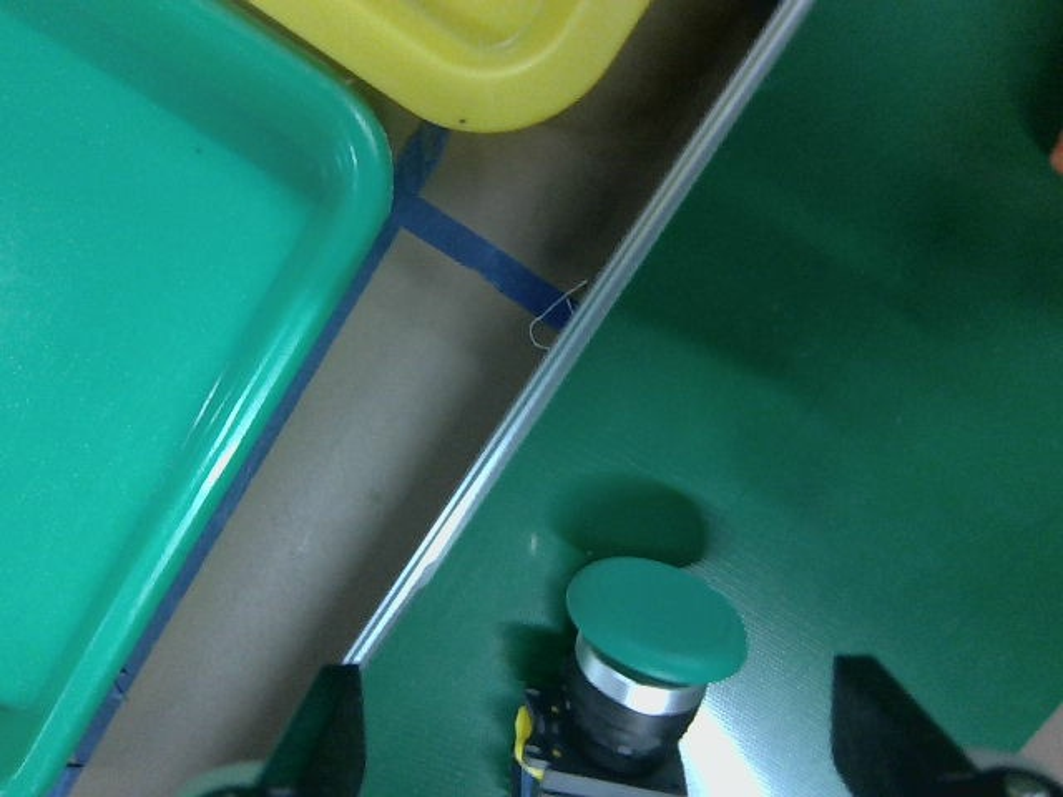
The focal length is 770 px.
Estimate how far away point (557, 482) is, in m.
0.173
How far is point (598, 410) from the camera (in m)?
0.169
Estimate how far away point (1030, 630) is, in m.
0.186
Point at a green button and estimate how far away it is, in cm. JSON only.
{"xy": [643, 613], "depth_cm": 17.3}
